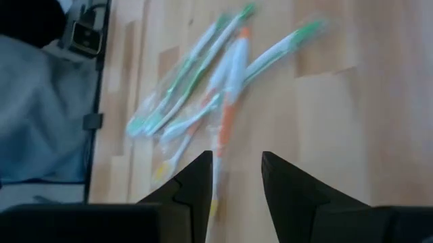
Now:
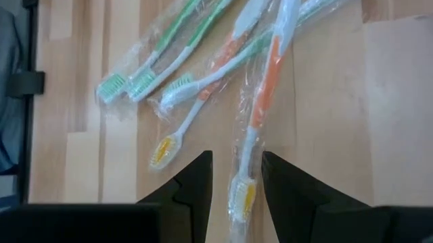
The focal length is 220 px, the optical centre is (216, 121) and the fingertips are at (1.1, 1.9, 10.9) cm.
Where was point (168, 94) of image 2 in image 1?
[166, 131]
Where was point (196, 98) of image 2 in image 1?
[185, 133]
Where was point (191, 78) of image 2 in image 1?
[181, 119]
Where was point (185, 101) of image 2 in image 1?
[178, 136]
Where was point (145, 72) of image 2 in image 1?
[156, 115]
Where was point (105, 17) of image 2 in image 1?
[137, 75]
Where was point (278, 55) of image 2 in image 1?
[230, 104]
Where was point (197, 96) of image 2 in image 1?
[186, 132]
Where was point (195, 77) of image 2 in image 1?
[184, 119]
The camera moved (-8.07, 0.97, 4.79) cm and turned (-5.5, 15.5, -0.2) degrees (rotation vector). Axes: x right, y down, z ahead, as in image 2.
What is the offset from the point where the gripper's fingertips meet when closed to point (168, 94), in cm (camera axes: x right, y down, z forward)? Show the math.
In image 1: (166, 131)
Lens distortion: small
Without the rotation = (166, 131) rotated by (5.5, -15.5, 0.2) degrees = (97, 109)
Disparity in x = 97 - 168 = -71 px
Pixels from centre = 97 - 216 = -119 px
Depth = (focal length × move right - pixels from centre × move ahead) / disparity = (220 × (-8.07) - (-119) × 4.79) / (-71) = (-1775.4 - (-570.01)) / (-71) = -1205.39 / (-71) = 17.0 cm
Right of the camera = (x - centre x) × depth / focal length = (168 - 216) × 17.0 / 220 = -3.7 cm
Down from the camera = (y - centre y) × depth / focal length = (94 - 121) × 17.0 / 220 = -2.1 cm
Offset = (right, down, depth) - fingertips = (-3.7, -2.1, 17.0) - (1.1, 1.9, 10.9) = (-4.8, -4.0, 6.1) cm
Between the fingers? no
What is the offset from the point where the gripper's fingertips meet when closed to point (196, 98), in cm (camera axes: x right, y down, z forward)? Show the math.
In image 1: (185, 133)
Lens distortion: small
Without the rotation = (185, 133) rotated by (5.5, -15.5, 0.2) degrees = (120, 112)
Disparity in x = 120 - 196 = -76 px
Pixels from centre = 120 - 216 = -96 px
Depth = (focal length × move right - pixels from centre × move ahead) / disparity = (220 × (-8.07) - (-96) × 4.79) / (-76) = (-1775.4 - (-459.84)) / (-76) = -1315.56 / (-76) = 17.3 cm
Right of the camera = (x - centre x) × depth / focal length = (196 - 216) × 17.3 / 220 = -1.6 cm
Down from the camera = (y - centre y) × depth / focal length = (98 - 121) × 17.3 / 220 = -1.8 cm
Offset = (right, down, depth) - fingertips = (-1.6, -1.8, 17.3) - (1.1, 1.9, 10.9) = (-2.7, -3.7, 6.4) cm
Between the fingers? no
